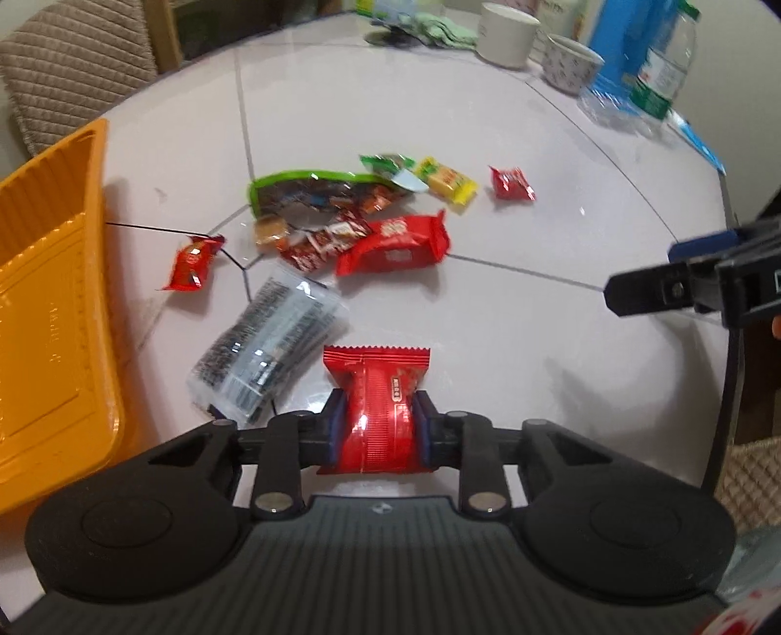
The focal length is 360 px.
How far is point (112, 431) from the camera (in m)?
0.10
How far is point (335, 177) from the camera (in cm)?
21.5
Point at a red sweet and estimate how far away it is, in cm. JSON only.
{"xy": [405, 241], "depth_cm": 19.5}
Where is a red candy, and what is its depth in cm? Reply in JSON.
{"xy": [378, 378], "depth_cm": 15.0}
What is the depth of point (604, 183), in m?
0.30
